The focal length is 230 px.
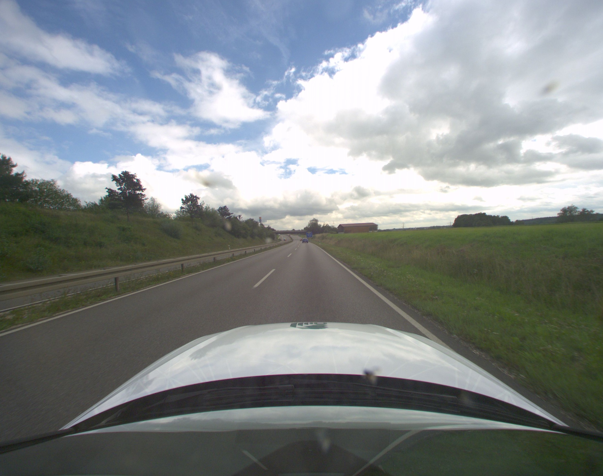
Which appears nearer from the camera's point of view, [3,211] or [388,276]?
[388,276]

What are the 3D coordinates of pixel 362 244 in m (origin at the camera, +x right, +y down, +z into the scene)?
(6.51, 0.87, 25.71)

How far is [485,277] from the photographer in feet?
24.6

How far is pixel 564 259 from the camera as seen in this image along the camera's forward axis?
20.8ft

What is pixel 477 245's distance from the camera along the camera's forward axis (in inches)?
402

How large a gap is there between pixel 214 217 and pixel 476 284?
67.7m

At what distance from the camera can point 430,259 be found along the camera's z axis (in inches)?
446

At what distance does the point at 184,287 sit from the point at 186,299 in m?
1.94

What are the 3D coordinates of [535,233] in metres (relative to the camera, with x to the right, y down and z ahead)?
(8.75, -0.11, 8.59)

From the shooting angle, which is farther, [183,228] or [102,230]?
[183,228]

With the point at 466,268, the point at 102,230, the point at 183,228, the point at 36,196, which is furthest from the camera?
the point at 183,228

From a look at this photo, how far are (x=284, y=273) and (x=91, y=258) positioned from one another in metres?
21.8

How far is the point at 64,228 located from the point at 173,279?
844 inches

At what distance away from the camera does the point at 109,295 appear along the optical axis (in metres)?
6.91

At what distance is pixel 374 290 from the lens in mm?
6453

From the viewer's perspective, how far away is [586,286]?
5.03m

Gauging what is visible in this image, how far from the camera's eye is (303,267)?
11932 millimetres

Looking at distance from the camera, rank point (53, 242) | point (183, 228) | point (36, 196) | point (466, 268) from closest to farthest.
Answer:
point (466, 268)
point (53, 242)
point (36, 196)
point (183, 228)

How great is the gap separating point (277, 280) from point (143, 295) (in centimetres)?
405

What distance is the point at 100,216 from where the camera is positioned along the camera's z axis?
31.4 m

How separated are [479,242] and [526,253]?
2.86m

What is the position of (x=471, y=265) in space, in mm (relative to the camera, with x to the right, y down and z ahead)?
(6218, 1064, 8460)

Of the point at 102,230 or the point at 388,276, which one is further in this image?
the point at 102,230
